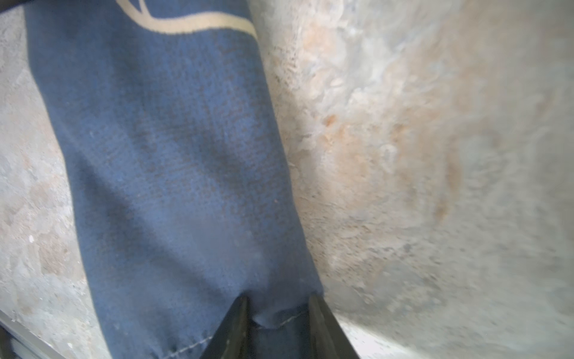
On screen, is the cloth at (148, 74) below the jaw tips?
No.
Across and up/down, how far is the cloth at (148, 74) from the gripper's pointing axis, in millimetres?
The alignment correction needed for the cloth at (148, 74) in the tool frame is 52 mm left and 89 mm up.
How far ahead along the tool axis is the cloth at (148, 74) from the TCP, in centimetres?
To be level with the cloth at (148, 74), the gripper must still advance 2.5 cm.
